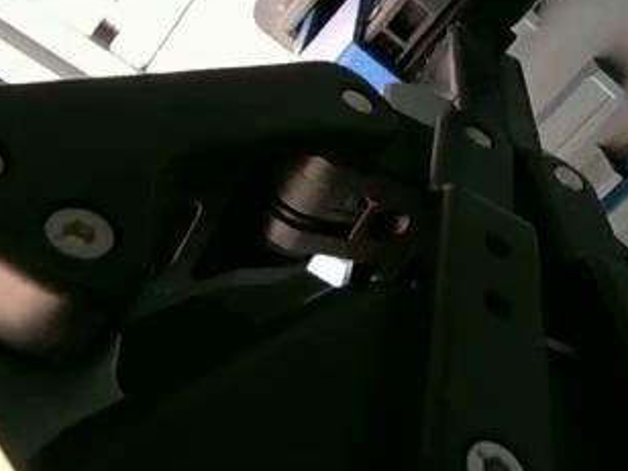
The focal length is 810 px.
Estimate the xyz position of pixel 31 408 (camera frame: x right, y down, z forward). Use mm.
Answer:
(-24, 14, 73)

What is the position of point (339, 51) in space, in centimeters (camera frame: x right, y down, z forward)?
(0.6, -3.9, 17.1)

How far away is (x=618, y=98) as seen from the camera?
1.002ft

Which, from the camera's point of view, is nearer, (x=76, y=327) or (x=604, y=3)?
(x=76, y=327)

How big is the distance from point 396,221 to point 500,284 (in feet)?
0.09

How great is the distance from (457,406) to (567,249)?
4.3 centimetres

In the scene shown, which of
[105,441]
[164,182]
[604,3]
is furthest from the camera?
[604,3]

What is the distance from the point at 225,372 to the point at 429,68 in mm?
103

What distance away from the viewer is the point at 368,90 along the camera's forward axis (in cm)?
11.7

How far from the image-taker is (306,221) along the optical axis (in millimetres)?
111

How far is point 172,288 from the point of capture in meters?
0.10

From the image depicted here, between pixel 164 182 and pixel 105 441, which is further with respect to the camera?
pixel 164 182

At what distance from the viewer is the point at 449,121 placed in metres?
0.12

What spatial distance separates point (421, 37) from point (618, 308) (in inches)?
3.46

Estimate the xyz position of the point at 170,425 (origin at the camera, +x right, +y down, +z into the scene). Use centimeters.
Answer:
(-1.1, 1.5, 6.8)

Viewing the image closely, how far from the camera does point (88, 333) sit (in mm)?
75

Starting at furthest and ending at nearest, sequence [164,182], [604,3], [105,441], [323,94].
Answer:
[604,3], [323,94], [164,182], [105,441]

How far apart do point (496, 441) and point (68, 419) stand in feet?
0.12

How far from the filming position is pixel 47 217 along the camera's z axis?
7.7 centimetres

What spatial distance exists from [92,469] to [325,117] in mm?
57

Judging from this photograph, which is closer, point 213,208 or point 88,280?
point 88,280

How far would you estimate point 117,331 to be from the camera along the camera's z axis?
0.08 metres

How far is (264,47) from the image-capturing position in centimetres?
32.5
